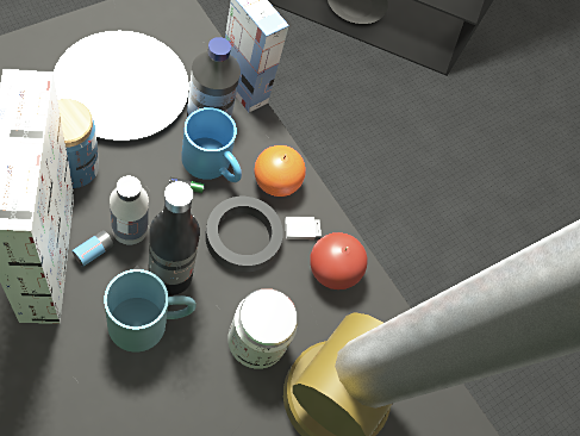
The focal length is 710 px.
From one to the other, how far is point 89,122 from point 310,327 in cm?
39.8

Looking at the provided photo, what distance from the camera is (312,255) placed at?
964mm

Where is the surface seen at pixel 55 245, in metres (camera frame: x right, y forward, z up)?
(-0.276, 0.822, -0.033)

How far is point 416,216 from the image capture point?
1820 millimetres

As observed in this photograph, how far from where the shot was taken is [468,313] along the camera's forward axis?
54.3 centimetres

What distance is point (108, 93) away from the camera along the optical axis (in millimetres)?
1066

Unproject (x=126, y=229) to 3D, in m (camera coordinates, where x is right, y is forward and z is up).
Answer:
(-0.215, 0.923, -0.015)

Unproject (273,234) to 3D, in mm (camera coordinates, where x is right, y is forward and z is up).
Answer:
(-23, 989, -22)

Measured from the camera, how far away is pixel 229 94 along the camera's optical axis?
0.995 meters

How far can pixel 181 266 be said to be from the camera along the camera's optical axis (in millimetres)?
862

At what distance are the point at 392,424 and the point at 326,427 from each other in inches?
4.79

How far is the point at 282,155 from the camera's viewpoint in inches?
39.27

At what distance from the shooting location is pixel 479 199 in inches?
73.98

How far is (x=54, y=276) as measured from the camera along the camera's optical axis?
82.5 centimetres
